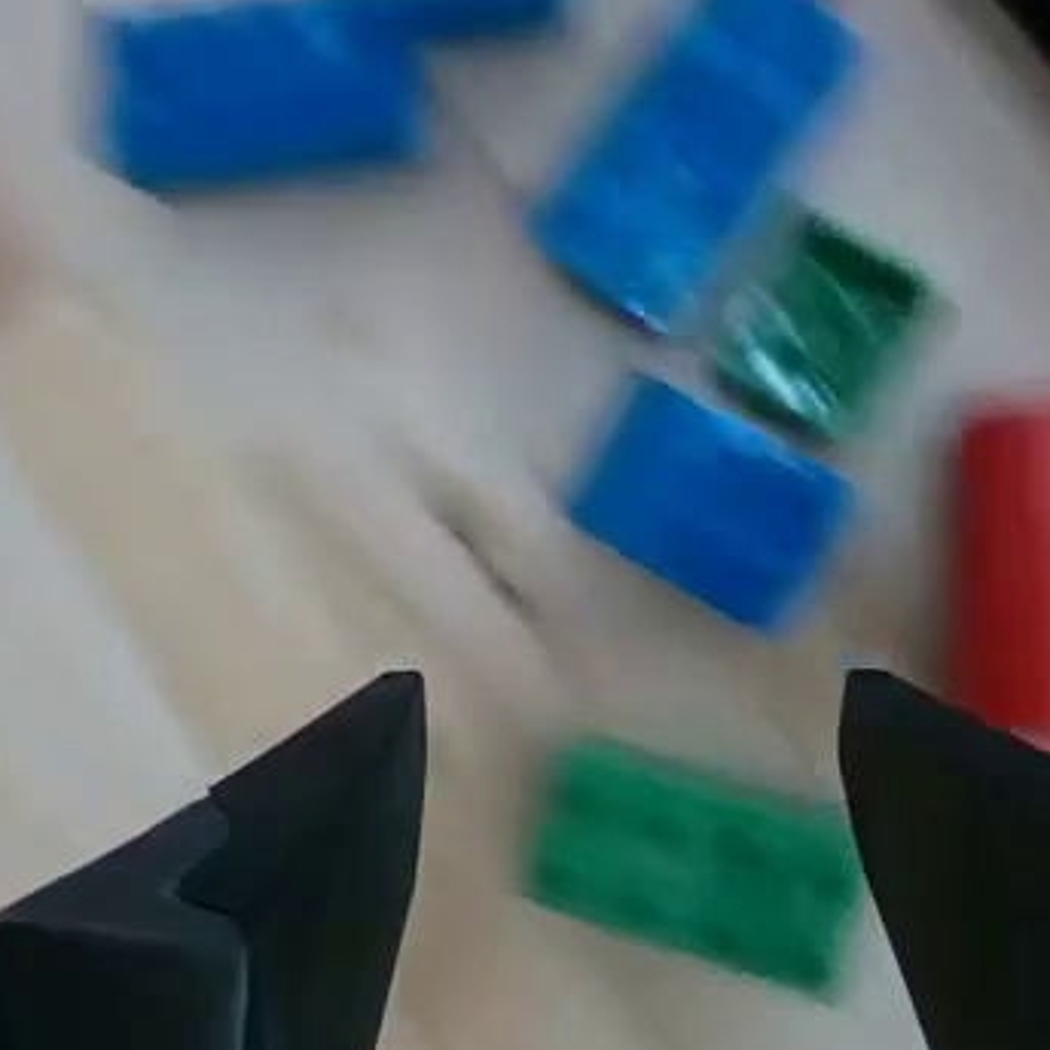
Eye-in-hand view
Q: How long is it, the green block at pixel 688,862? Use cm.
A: Somewhere around 5.9 centimetres.
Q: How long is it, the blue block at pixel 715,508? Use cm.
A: Somewhere around 4.5 centimetres.
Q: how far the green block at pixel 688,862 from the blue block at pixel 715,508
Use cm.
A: Roughly 6.6 centimetres.
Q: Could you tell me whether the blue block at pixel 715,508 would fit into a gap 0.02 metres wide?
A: No
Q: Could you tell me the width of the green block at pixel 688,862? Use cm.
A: Roughly 3.2 centimetres.
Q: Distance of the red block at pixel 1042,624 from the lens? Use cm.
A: 16.4 centimetres from the camera.
